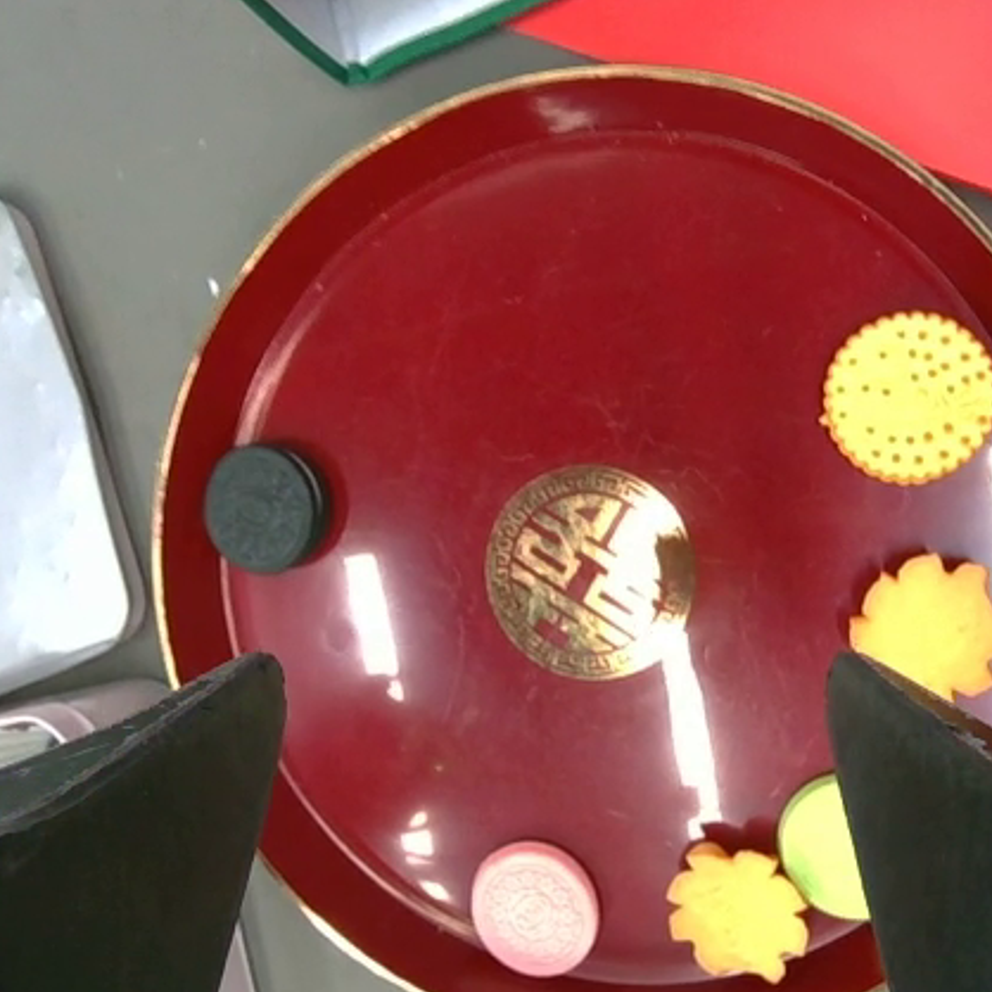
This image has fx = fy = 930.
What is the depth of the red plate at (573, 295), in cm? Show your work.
Actual span ≈ 29.9 cm
Edges: (309, 908), (946, 191)
Apparent span = √((946 − 309)² + (908 − 191)²) = 959 px
Depth = focal length × actual span / apparent span = 930 × 29.9 / 959 = 29.0 cm
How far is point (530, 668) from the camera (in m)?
0.311
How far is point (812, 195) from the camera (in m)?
0.275
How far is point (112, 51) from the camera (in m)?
0.341
